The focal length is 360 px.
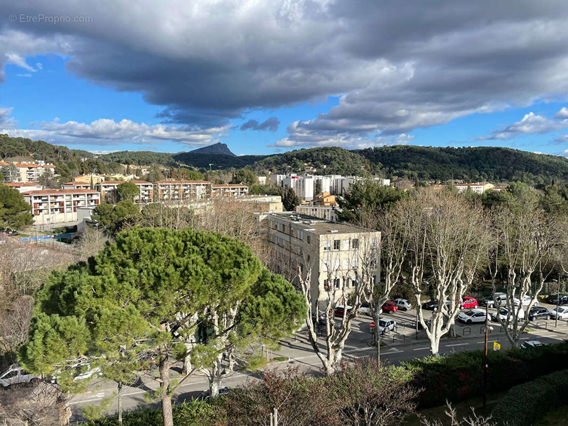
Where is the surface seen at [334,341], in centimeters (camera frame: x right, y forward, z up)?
(224, 1584, -573)

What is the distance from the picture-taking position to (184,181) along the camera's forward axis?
2581 inches

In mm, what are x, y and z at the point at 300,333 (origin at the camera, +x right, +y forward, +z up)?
(1327, 28156, -9503)

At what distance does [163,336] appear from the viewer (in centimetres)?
1022

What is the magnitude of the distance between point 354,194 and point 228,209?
55.5 feet

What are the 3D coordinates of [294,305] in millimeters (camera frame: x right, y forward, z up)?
(353, 11500, -2986)

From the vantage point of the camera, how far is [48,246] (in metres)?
46.0

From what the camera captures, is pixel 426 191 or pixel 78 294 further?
pixel 426 191

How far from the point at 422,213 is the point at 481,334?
1107 centimetres

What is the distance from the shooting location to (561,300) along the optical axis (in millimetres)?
35344

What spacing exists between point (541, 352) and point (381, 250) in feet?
53.1

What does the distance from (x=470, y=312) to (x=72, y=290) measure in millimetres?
30463

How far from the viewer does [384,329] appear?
2717 centimetres

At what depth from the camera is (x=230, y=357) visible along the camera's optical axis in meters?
17.1

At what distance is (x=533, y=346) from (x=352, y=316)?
453 inches

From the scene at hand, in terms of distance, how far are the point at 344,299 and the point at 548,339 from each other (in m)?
19.6

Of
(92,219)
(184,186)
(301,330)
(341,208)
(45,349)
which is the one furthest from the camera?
(184,186)

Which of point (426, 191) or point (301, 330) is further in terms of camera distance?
point (426, 191)

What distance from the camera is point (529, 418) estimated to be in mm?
14375

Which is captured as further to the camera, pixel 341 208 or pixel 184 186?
pixel 184 186

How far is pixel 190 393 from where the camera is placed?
18.9m

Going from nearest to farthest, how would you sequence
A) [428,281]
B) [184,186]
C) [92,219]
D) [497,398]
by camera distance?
[497,398]
[428,281]
[92,219]
[184,186]

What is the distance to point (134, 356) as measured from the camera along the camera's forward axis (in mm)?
9984
